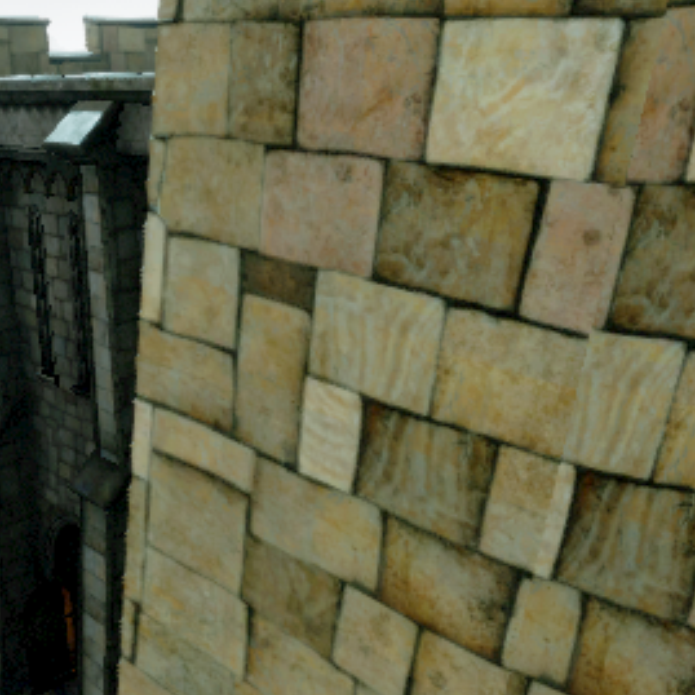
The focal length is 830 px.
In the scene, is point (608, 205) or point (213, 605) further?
point (213, 605)

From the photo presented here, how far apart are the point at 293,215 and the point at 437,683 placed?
168cm

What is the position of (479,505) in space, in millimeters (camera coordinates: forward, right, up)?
(2654, 392, -501)

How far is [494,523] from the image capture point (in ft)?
8.62

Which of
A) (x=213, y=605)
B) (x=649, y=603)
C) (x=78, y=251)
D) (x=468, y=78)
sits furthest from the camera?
(x=78, y=251)

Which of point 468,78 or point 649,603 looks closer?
point 649,603

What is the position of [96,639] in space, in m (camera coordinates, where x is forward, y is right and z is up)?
(11.40, -3.70, -4.34)

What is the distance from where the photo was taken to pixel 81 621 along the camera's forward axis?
1156 centimetres

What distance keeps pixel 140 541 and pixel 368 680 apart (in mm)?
1348

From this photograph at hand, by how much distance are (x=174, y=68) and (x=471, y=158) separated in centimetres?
129

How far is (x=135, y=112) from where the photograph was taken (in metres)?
9.61

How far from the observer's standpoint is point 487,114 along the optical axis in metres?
2.51

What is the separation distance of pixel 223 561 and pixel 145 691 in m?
1.10

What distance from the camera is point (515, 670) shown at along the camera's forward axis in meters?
2.64

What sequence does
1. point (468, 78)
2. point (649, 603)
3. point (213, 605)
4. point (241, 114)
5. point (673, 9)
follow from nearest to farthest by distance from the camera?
point (673, 9), point (649, 603), point (468, 78), point (241, 114), point (213, 605)

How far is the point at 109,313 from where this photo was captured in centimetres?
1026

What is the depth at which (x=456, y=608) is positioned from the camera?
2.74m

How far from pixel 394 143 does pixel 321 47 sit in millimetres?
407

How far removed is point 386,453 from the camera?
2.84 meters

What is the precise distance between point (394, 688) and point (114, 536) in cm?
881

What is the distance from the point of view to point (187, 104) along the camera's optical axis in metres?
3.20

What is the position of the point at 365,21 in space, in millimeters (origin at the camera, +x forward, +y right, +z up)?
(2709, 19, 931)

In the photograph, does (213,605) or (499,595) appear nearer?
(499,595)
